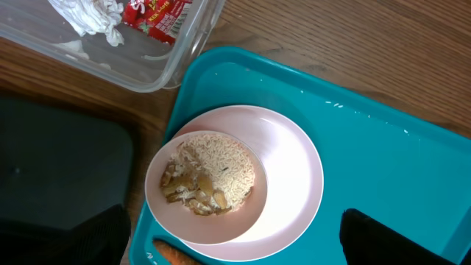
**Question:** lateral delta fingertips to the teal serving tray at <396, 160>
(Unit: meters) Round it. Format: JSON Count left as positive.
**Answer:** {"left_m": -0.20}

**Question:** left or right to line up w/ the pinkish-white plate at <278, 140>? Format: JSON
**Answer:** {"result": "right"}

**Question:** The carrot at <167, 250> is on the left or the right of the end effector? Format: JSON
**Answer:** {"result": "left"}

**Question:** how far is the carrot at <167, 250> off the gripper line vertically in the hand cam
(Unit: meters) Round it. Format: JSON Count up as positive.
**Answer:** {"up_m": -0.18}

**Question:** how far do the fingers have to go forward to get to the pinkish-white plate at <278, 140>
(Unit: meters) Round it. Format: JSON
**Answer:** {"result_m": 0.17}

